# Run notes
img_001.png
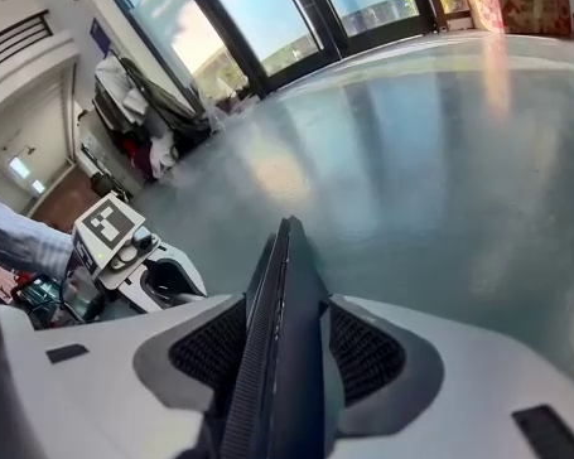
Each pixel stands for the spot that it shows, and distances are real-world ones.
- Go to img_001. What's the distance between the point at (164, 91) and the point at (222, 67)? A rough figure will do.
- 649 mm
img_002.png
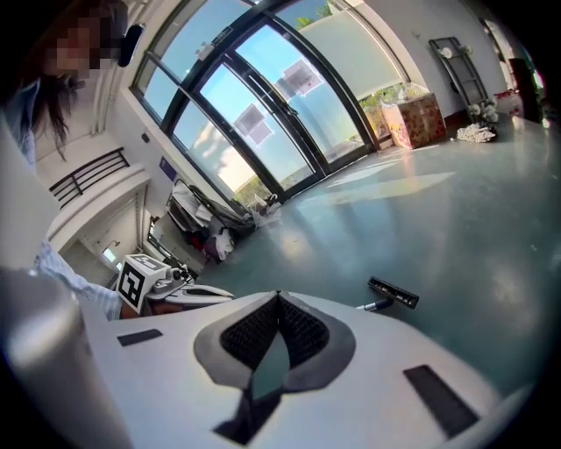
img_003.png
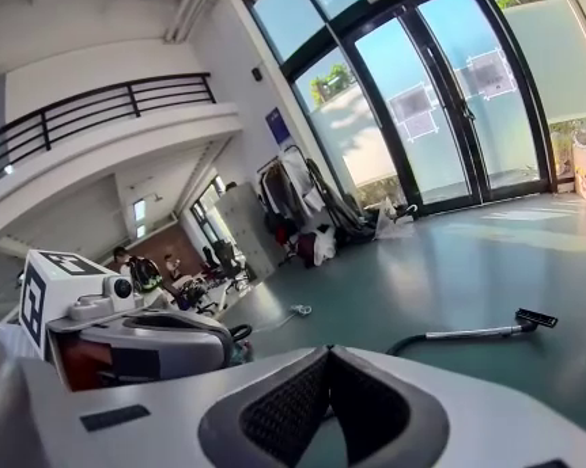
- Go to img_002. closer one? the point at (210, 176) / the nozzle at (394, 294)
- The nozzle at (394, 294)
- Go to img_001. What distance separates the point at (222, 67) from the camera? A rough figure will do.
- 1495 mm
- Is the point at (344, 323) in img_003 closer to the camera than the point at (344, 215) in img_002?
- No
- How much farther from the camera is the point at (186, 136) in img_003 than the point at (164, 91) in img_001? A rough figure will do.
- 1254 mm
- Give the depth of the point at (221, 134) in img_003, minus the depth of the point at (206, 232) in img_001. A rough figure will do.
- 2705 mm
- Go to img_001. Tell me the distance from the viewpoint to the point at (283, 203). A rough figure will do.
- 341 mm
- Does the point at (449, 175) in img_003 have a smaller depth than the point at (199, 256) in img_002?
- Yes
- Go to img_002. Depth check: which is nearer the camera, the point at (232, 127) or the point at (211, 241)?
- The point at (232, 127)
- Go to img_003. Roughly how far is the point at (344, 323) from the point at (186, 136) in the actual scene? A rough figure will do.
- 3025 mm
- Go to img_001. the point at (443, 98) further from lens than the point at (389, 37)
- No
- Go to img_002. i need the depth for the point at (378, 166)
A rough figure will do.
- 1177 mm
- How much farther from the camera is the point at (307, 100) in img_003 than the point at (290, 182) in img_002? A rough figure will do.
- 635 mm
